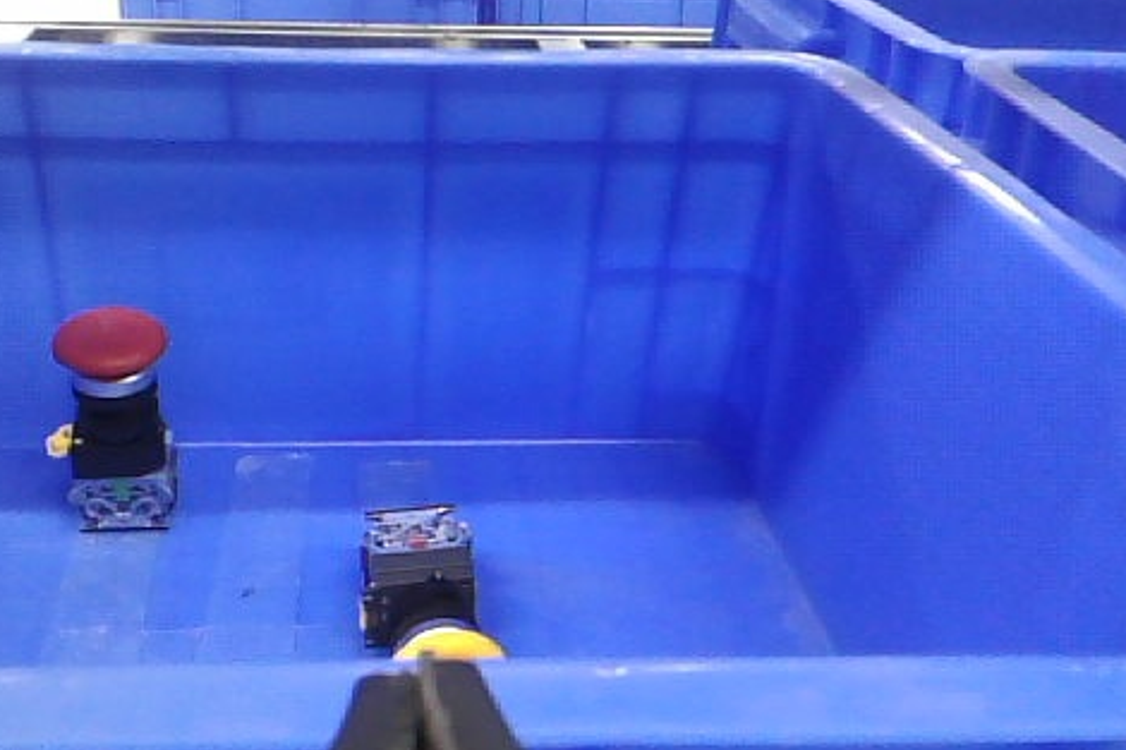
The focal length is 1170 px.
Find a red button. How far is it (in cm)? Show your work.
Location: (113, 341)
Endpoints: (53, 343), (166, 343)
Size in pixels = 166 − 53 = 113 px
True size ≈ 3.5 cm
Distance from the camera = focal length × true size / size in pixels = 1170 × 3.5 / 113 = 36.2 cm
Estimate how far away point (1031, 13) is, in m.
0.63
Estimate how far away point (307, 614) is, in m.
0.37
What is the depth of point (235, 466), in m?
0.43
